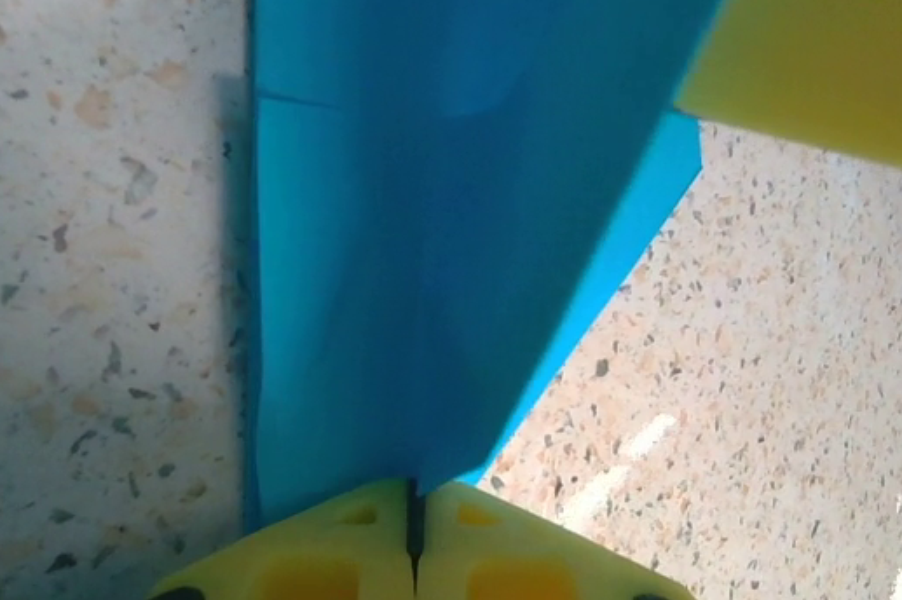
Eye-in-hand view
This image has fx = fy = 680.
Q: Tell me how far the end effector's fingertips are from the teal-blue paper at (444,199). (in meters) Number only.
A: 0.044
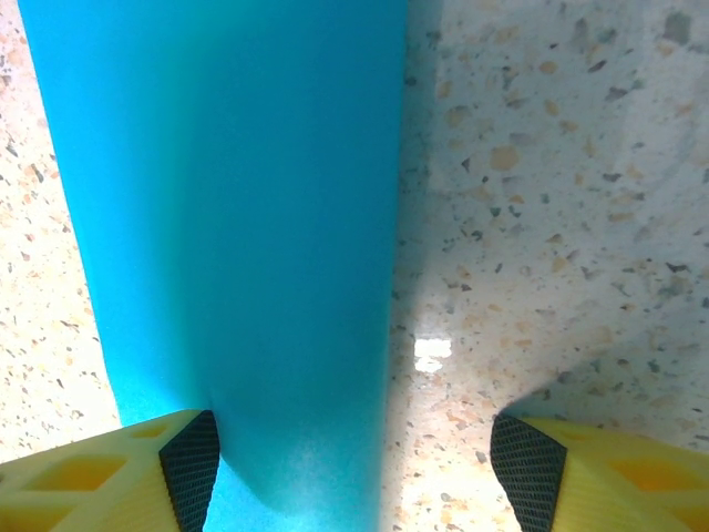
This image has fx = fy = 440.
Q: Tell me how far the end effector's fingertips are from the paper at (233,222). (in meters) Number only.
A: 0.052
